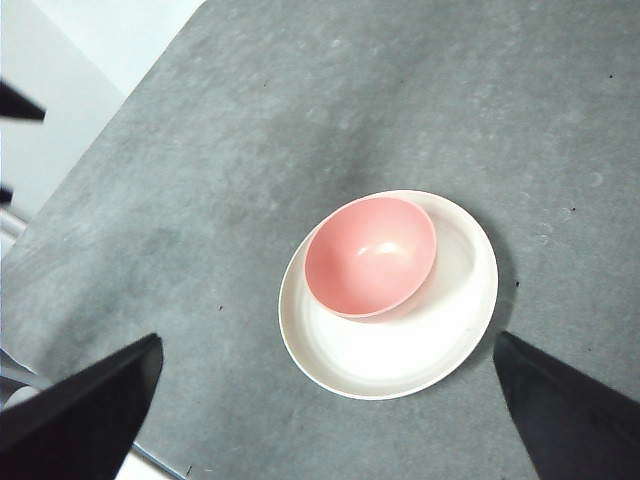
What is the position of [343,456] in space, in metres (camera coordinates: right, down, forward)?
(0.012, 0.174, 0.361)

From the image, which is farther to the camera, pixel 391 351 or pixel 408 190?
pixel 408 190

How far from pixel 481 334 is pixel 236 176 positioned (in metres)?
0.394

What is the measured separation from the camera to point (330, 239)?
16.96 inches

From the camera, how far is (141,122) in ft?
2.671

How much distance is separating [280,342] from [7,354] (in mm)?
425

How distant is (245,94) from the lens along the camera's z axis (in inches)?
28.18

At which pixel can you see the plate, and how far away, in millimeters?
(420, 350), 372 millimeters

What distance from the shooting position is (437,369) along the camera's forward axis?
0.349 metres

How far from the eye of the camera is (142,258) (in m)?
0.602

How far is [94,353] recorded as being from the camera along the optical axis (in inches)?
21.36

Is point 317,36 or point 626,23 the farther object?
point 317,36

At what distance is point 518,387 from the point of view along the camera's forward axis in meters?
0.108

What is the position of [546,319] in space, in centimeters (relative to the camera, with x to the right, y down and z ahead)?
(17.0, 6.3, 35.3)

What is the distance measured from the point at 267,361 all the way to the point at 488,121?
1.109 feet

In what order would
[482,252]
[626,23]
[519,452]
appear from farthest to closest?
[626,23] → [482,252] → [519,452]

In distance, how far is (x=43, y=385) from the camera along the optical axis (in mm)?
549

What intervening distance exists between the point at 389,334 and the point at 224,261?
23.2cm

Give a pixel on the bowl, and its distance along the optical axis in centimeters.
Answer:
[370, 255], 44.7 centimeters
